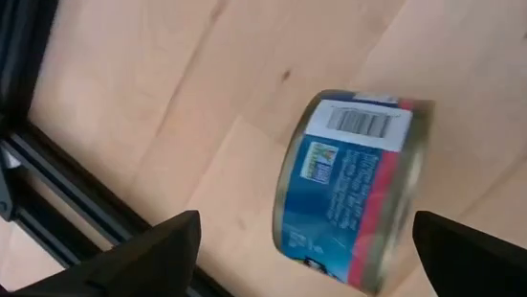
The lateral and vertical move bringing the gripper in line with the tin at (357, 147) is 2cm to the right and 3cm up.
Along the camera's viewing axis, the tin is 10cm out.
